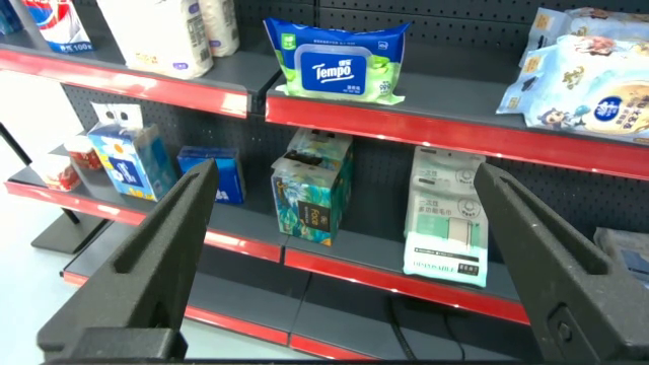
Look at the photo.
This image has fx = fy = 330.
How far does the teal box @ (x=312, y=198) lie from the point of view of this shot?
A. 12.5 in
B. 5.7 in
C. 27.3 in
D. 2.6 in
C.
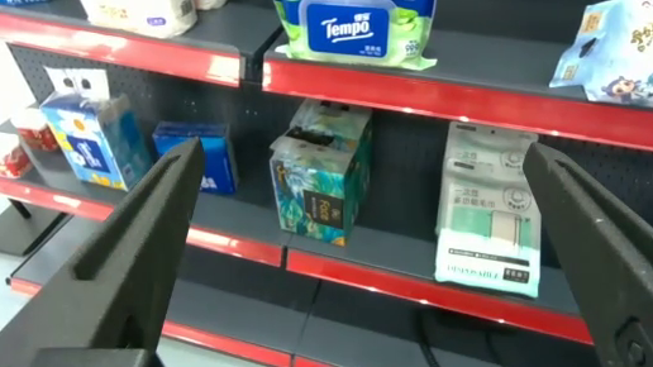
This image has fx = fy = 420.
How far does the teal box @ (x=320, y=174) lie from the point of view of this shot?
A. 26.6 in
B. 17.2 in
A.
